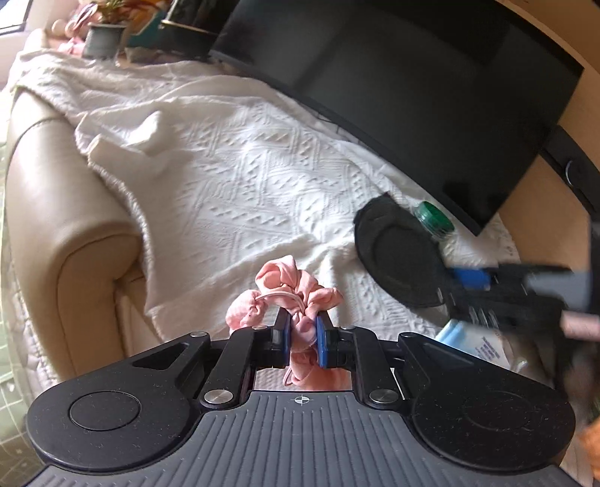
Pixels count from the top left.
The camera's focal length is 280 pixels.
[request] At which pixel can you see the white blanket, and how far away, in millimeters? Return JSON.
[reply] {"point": [225, 180], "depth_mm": 323}
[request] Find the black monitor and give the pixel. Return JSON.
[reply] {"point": [413, 94]}
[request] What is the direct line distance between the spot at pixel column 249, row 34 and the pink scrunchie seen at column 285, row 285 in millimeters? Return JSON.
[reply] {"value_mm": 642}
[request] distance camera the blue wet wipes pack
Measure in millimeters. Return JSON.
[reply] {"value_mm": 261}
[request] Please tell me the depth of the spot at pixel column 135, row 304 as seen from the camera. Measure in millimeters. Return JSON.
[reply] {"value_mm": 176}
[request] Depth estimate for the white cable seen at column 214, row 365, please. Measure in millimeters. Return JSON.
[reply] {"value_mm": null}
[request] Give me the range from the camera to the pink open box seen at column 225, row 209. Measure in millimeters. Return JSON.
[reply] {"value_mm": null}
